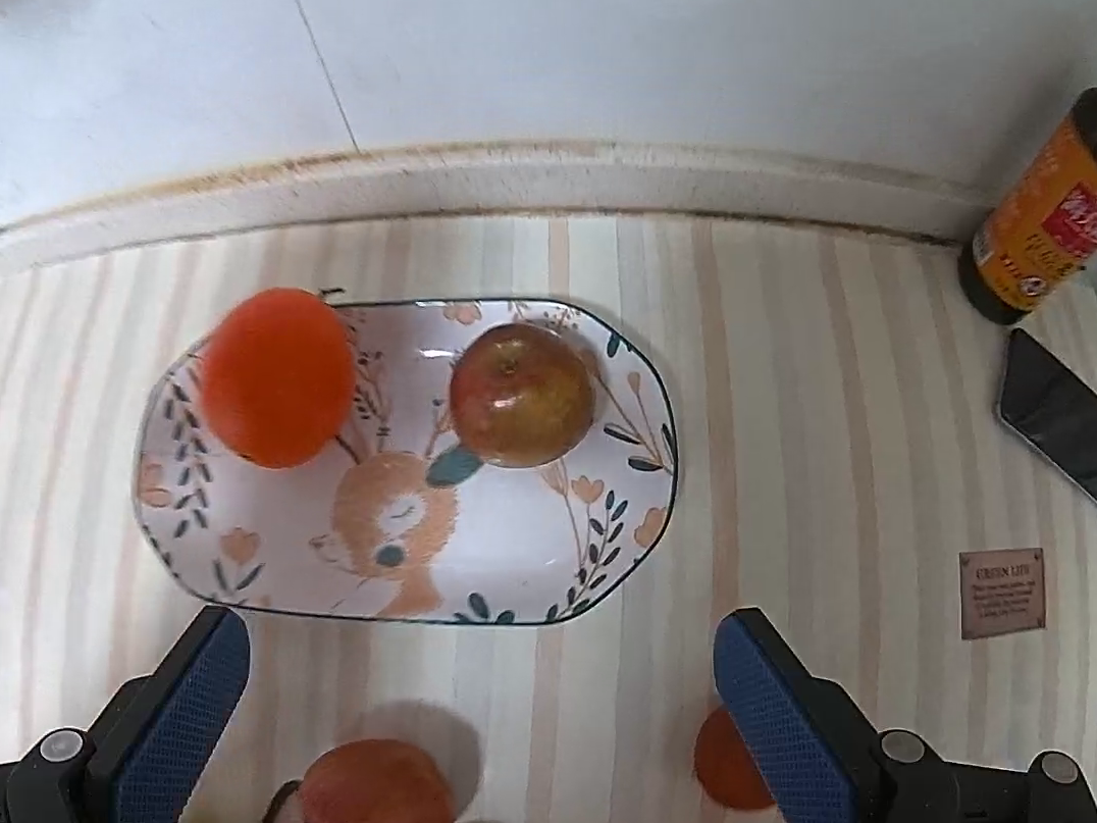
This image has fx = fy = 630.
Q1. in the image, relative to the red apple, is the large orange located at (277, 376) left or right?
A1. left

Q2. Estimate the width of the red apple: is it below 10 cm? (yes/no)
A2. yes

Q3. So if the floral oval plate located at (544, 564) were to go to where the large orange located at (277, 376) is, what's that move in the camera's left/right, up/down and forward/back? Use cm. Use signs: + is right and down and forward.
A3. [-11.7, -8.5, -2.8]

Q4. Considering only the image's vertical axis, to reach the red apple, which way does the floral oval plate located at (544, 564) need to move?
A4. up

